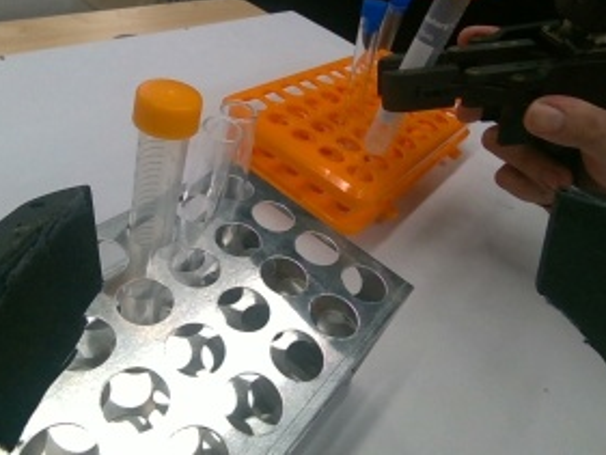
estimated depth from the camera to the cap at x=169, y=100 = 143 mm
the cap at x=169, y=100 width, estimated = 20 mm
